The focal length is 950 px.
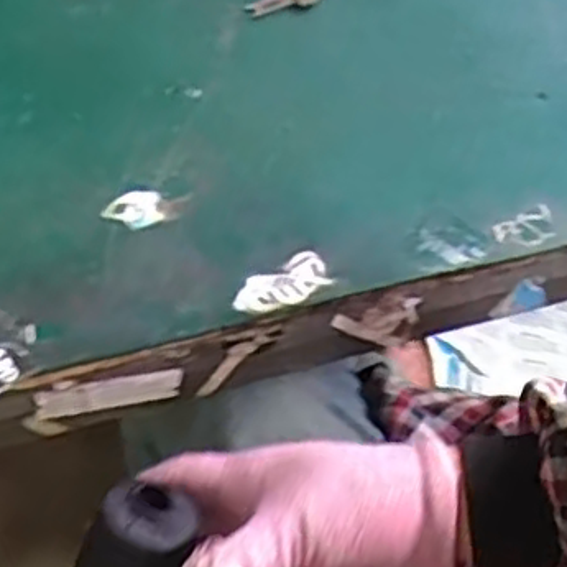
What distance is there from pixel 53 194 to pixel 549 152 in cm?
24.2

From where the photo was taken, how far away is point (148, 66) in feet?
1.630

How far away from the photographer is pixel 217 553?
0.386m

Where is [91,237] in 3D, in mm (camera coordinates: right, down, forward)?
(-87, -21, 440)

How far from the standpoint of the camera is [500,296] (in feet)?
1.542

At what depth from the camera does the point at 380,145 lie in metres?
0.469

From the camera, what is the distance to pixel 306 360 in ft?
1.558

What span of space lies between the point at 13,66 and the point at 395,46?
19.8 cm

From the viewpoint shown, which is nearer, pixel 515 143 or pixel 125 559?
pixel 125 559

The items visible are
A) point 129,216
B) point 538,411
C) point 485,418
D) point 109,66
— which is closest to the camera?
point 538,411

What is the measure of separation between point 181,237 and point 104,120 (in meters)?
0.083

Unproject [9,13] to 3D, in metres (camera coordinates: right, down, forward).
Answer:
(-0.147, -0.144, 0.515)

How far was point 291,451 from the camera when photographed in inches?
16.81

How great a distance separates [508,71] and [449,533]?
24.3 centimetres

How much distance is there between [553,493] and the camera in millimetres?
376

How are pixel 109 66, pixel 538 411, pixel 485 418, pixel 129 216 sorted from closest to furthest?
pixel 538 411 → pixel 129 216 → pixel 109 66 → pixel 485 418

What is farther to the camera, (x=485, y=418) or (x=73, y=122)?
(x=485, y=418)

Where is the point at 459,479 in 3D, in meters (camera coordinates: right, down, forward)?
(0.073, 0.081, 0.395)

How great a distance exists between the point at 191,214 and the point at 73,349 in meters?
0.084

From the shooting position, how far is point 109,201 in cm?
45.4

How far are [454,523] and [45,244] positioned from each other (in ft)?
0.715

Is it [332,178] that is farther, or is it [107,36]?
[107,36]

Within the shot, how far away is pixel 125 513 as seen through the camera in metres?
0.411
